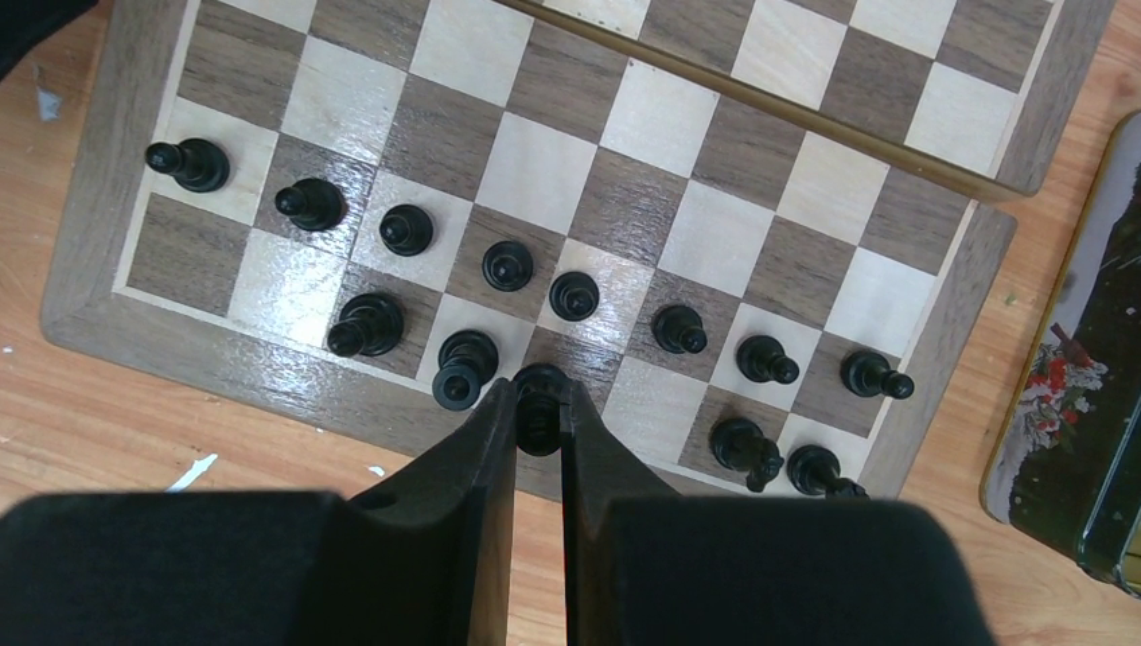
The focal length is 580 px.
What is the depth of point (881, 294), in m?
0.19
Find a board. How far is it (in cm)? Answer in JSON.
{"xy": [485, 120], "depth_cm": 17.6}
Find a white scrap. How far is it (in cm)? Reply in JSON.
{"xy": [203, 463], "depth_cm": 21.1}
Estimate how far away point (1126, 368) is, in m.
0.19
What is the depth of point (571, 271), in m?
0.18
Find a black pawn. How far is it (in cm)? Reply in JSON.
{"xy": [191, 160], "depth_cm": 16.1}
